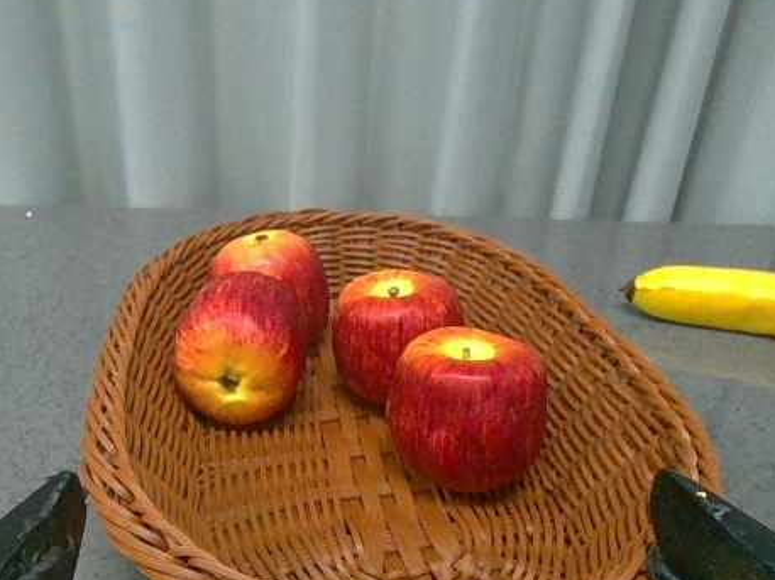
> Taking x to grow rightward, would the offset dx = x_centre - x_object for the red apple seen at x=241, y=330 be positive or negative?
a. negative
b. positive
b.
> If the camera had to face the red apple squarely, which way would it rotate, left or right?
a. right
b. left
b.
